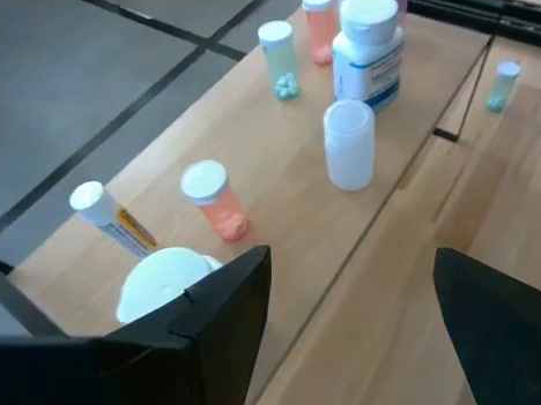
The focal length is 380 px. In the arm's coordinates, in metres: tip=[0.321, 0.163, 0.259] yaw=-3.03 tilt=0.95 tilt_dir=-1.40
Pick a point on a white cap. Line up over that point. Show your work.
White cap: pixel (204, 178)
Going straight down, the gripper lands at: (365, 392)
Gap right in the image ≈ -0.086 m
Gap up in the image ≈ 0.086 m
Image right, in the arm's axes = (cos(yaw), sin(yaw)) = (cos(-3.03), sin(-3.03)) = (-0.994, -0.111)
Image up, in the arm's axes = (-sin(yaw), cos(yaw)) = (0.111, -0.994)
Move = gap right · image right + gap up · image up = -0.086 · (-0.994, -0.111) + 0.086 · (0.111, -0.994) = (0.095, -0.076) m
New position = tip + move = (0.321, 0.163) + (0.095, -0.076) = (0.416, 0.087) m
Length of the move = √(0.095² + (-0.076)²) = 0.122 m
Lined up before the move (within 0.02 m)? 0.122 ≥ 0.02, so no
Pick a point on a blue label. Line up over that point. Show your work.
Blue label: pixel (383, 81)
Going straight down, the gripper lands at: (365, 392)
Gap right in the image ≈ 0.027 m
Gap up in the image ≈ 0.193 m
Image right, in the arm's axes = (cos(yaw), sin(yaw)) = (cos(-3.03), sin(-3.03)) = (-0.994, -0.111)
Image up, in the arm's axes = (-sin(yaw), cos(yaw)) = (0.111, -0.994)
Move = gap right · image right + gap up · image up = 0.027 · (-0.994, -0.111) + 0.193 · (0.111, -0.994) = (-0.005, -0.195) m
New position = tip + move = (0.321, 0.163) + (-0.005, -0.195) = (0.316, -0.032) m
Length of the move = √((-0.005)² + (-0.195)²) = 0.195 m
Lined up before the move (within 0.02 m)? 0.195 ≥ 0.02, so no
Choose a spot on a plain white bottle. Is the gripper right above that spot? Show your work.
Plain white bottle: pixel (349, 145)
Going straight down, the gripper lands at: (365, 392)
Gap right in the image ≈ -0.001 m
Gap up in the image ≈ 0.115 m
Image right, in the arm's axes = (cos(yaw), sin(yaw)) = (cos(-3.03), sin(-3.03)) = (-0.994, -0.111)
Image up, in the arm's axes = (-sin(yaw), cos(yaw)) = (0.111, -0.994)
Move = gap right · image right + gap up · image up = -0.001 · (-0.994, -0.111) + 0.115 · (0.111, -0.994) = (0.014, -0.114) m
New position = tip + move = (0.321, 0.163) + (0.014, -0.114) = (0.335, 0.049) m
Length of the move = √(0.014² + (-0.114)²) = 0.115 m
Lined up (within 0.02 m)? 0.115 ≥ 0.02, so no
